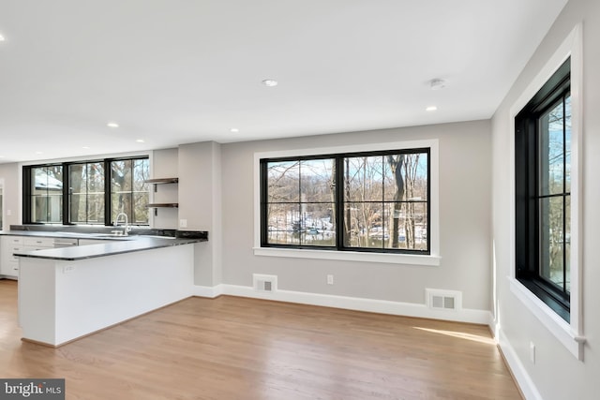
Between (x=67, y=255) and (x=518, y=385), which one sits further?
(x=67, y=255)

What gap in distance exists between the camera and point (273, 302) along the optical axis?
464 cm

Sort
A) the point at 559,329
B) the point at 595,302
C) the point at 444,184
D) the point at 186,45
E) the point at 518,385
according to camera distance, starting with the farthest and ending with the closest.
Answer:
the point at 444,184 → the point at 518,385 → the point at 186,45 → the point at 559,329 → the point at 595,302

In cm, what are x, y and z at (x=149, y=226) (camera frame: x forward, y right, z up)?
(563, -260, -45)

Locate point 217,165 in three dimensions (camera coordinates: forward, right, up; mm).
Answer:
(4980, -1251, 529)

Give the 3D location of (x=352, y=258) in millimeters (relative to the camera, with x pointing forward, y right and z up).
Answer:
(4281, 694, -762)

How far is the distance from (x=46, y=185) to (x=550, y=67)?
27.4 feet

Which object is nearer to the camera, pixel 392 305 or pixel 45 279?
pixel 45 279

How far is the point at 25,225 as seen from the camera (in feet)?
22.4

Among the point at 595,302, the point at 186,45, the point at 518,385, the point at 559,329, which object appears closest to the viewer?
the point at 595,302

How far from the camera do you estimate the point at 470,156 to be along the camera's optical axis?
149 inches

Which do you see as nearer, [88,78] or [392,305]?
[88,78]

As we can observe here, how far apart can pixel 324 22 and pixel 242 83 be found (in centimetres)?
106

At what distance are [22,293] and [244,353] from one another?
2334 millimetres

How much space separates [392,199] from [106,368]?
11.4 feet

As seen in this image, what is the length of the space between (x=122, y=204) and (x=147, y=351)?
3685 mm

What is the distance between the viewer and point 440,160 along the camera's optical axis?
3.90 meters

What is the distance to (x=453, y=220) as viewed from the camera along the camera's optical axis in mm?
3850

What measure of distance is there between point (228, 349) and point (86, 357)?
1.24 m

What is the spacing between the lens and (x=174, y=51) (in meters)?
2.09

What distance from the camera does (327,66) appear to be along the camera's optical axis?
2.31 m

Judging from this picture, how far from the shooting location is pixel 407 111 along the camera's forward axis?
11.2ft

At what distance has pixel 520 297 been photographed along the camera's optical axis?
238 centimetres
